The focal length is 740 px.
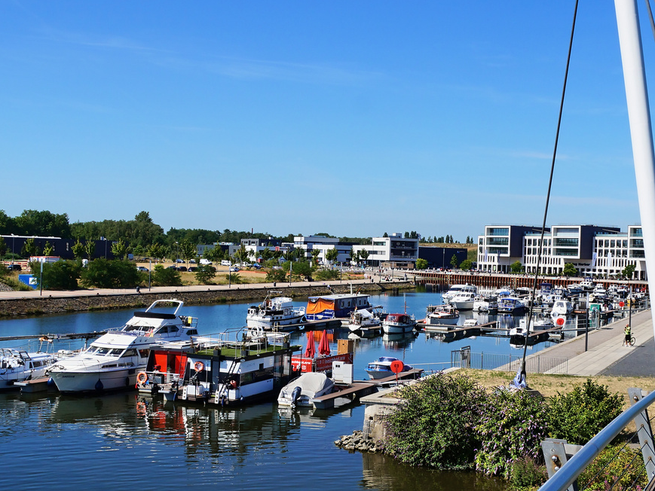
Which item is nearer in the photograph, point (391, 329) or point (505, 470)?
point (505, 470)

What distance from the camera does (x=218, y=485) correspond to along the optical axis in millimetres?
18782

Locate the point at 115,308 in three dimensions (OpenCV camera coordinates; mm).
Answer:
(-19343, 5868, 70727)

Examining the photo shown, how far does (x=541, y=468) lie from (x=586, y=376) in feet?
32.2

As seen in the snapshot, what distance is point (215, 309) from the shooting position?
7446cm

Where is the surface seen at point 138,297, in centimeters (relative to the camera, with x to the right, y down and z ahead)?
(-1856, 518, 7580)

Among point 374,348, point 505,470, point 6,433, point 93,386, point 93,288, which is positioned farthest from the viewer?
point 93,288

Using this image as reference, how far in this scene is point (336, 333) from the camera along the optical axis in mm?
56360

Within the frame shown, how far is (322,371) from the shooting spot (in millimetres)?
31806

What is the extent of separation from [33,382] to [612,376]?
23763 mm

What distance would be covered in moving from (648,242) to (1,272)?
7774 cm

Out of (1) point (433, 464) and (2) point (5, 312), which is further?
(2) point (5, 312)

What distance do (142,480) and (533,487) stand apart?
9831 mm

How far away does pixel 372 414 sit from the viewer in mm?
21788

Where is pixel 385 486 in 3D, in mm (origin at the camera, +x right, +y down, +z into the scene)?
(1439, 5906, 17932)

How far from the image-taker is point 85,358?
3248 centimetres

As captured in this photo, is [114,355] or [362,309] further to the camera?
[362,309]

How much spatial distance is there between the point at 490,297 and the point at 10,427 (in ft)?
183

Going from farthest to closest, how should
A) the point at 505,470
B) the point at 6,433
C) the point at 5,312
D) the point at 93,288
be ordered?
the point at 93,288 > the point at 5,312 > the point at 6,433 > the point at 505,470

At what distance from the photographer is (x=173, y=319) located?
39361mm

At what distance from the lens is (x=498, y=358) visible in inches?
1492

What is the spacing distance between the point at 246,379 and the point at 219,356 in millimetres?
1425

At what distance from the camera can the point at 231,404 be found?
1151 inches
